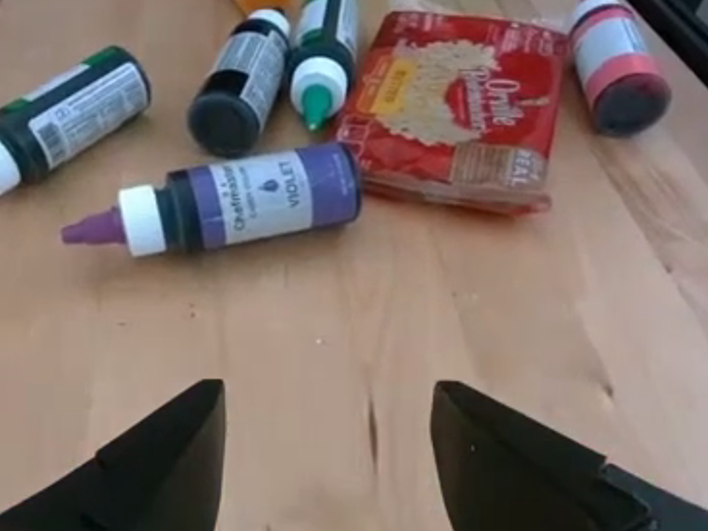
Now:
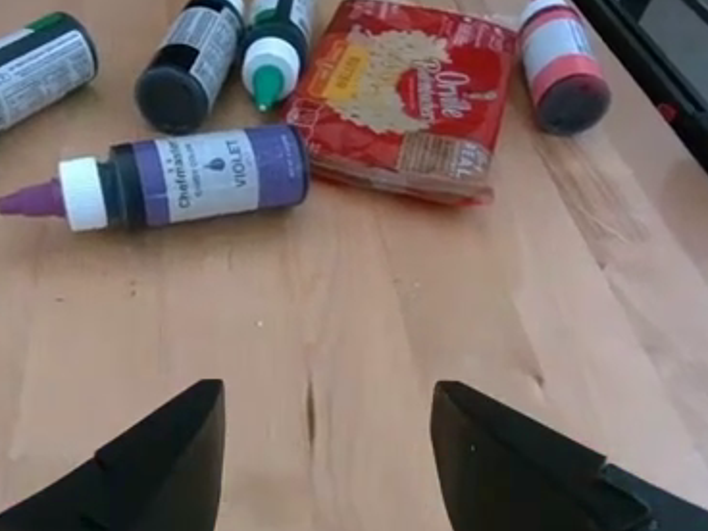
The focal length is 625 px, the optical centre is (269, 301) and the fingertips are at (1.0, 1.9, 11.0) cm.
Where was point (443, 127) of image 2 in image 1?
[495, 136]
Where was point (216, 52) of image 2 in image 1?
[265, 75]
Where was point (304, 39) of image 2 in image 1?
[351, 57]
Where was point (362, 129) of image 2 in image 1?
[412, 143]
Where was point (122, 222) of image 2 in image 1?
[179, 246]
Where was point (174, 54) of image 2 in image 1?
[223, 80]
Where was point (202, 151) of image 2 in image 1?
[256, 173]
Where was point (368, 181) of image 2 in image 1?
[421, 194]
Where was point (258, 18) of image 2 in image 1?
[304, 39]
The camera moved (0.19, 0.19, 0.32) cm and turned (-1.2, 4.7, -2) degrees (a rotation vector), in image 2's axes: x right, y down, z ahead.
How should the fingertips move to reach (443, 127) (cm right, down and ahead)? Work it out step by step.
Match in image 1: (495, 136)
Lens distortion: small
Without the rotation = (495, 136) rotated by (1.2, -4.7, 2) degrees = (445, 133)
Shift in y = 133 - 127 = 6 px, too small to triangulate
Depth ≈ 28.9 cm
Right of the camera = (x - centre x) × depth / focal length = (443 - 269) × 28.9 / 625 = 8.0 cm
Down from the camera = (y - centre y) × depth / focal length = (127 - 301) × 28.9 / 625 = -8.0 cm
Offset = (right, down, depth) - fingertips = (8.0, -8.0, 28.9) - (1.0, 1.9, 11.0) = (7.0, -9.9, 17.9) cm
Would the fingertips close on that exact spot? no
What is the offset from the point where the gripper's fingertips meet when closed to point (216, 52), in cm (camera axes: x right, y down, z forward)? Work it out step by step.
Match in image 1: (265, 75)
Lens distortion: small
Without the rotation = (265, 75) rotated by (1.2, -4.7, 2) degrees = (222, 58)
Shift in x = 222 - 216 = 6 px, too small to triangulate
Depth ≈ 29.9 cm
Right of the camera = (x - centre x) × depth / focal length = (216 - 269) × 29.9 / 625 = -2.5 cm
Down from the camera = (y - centre y) × depth / focal length = (52 - 301) × 29.9 / 625 = -11.9 cm
Offset = (right, down, depth) - fingertips = (-2.5, -11.9, 29.9) - (1.0, 1.9, 11.0) = (-3.5, -13.8, 18.9) cm
Would the fingertips close on that exact spot? no
